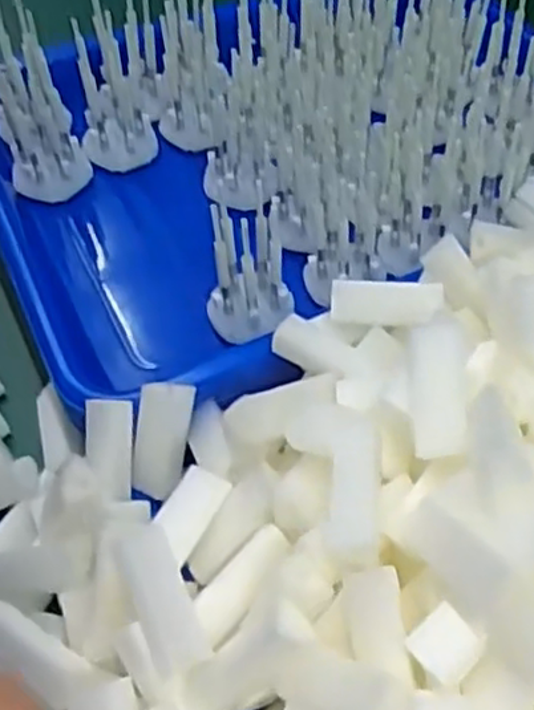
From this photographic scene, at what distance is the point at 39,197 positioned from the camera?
0.444 m

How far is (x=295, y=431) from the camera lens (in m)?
0.297

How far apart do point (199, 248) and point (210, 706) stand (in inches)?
9.50

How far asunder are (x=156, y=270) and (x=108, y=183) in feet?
0.194

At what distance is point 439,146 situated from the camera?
0.455 m

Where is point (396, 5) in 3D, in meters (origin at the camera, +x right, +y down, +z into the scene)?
(0.076, -0.203, 0.477)

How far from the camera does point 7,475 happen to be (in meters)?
0.358

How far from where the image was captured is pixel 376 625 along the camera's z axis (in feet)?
0.865

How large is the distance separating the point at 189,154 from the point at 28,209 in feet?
0.296

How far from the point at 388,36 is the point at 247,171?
137mm

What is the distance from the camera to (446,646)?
0.239 m

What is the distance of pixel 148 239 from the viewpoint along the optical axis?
1.458 ft

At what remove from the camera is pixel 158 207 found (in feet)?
1.482

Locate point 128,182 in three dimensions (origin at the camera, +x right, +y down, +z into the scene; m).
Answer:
(-0.074, -0.094, 0.459)

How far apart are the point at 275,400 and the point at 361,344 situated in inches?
1.98

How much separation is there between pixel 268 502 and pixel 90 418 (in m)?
0.086

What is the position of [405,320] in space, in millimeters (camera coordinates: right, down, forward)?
(56, -14, 333)

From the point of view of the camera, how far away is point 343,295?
334 mm
